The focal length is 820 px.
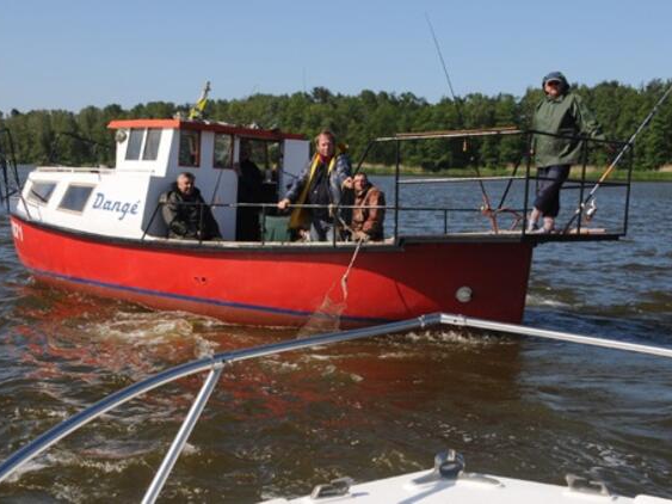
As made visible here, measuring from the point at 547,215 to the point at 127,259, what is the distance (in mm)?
5637

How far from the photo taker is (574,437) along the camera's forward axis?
6766mm

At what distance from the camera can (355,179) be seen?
990 cm

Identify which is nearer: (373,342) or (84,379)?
(84,379)

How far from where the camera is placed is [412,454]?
20.7 feet

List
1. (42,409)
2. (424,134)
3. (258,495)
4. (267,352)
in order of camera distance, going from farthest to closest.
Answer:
(424,134)
(42,409)
(258,495)
(267,352)

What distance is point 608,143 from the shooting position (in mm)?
8523

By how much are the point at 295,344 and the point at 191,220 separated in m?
7.73

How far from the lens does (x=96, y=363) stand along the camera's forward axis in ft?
29.0

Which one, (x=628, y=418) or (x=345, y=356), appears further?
(x=345, y=356)

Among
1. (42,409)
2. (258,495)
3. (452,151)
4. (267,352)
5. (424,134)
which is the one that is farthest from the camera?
(452,151)

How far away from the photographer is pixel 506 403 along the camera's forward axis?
7685 millimetres

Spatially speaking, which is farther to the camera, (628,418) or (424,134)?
(424,134)

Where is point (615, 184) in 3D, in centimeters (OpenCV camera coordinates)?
(299, -72, 883)

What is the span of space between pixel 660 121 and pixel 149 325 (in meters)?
78.3

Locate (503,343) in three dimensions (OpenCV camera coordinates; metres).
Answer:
(2.03, 1.11, 9.99)

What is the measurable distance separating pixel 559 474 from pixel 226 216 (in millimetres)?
7042

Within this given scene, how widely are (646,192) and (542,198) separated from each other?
49.7 m

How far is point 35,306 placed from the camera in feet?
39.4

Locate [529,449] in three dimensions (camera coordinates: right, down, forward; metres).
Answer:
(1.52, 1.55, 6.46)

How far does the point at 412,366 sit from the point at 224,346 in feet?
7.50

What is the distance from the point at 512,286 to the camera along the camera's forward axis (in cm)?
960

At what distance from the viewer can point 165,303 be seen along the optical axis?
36.1 ft
